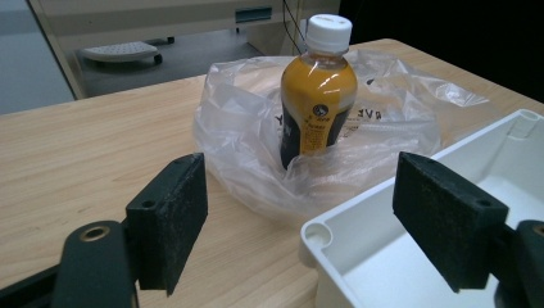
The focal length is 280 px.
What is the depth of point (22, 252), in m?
0.227
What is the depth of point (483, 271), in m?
0.070
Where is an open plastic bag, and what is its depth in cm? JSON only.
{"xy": [257, 140], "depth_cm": 23.8}
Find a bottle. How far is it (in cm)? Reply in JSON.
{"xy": [320, 90], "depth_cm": 19.6}
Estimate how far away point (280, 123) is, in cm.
33.4
